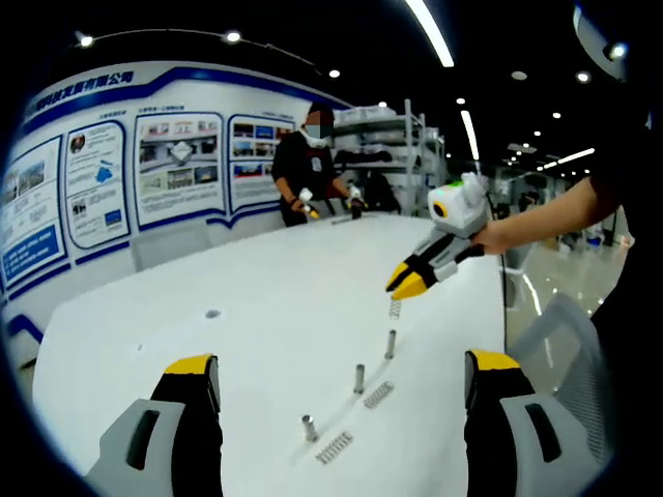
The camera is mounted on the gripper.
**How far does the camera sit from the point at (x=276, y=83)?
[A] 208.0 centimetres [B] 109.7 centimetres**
A

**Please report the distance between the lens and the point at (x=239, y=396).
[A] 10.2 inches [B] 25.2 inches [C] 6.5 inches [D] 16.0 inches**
A

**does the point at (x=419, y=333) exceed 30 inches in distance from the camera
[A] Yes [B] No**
B

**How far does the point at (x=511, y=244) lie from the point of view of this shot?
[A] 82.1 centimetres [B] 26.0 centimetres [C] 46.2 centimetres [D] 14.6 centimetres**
B

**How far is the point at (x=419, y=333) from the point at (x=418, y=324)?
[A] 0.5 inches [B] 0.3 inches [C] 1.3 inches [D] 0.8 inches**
C

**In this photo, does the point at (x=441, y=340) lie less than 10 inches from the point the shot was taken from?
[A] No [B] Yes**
A

